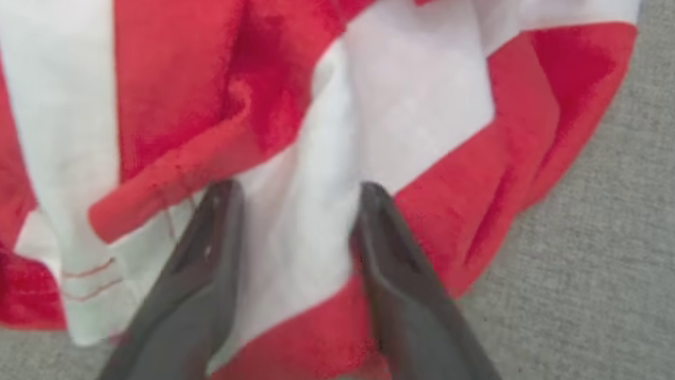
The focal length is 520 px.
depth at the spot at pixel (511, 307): 14 cm
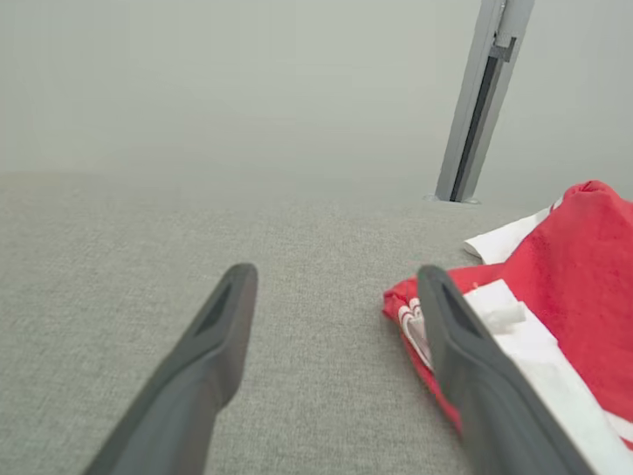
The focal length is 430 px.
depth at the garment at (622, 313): 20 cm
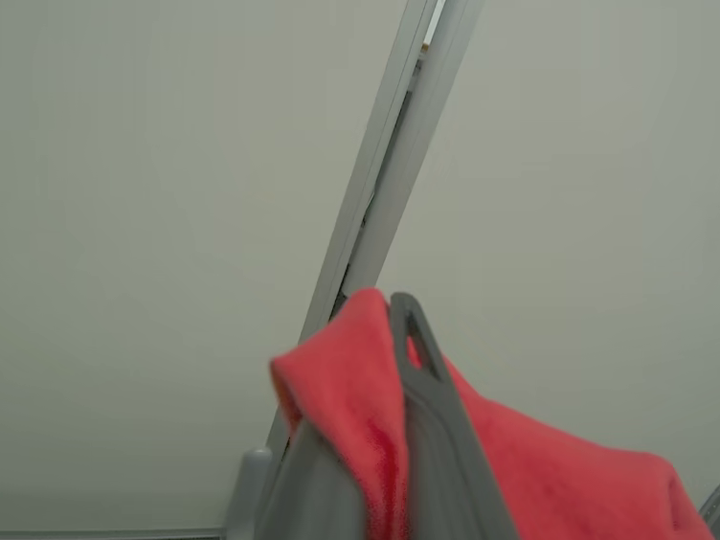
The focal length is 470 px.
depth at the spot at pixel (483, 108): 39 cm
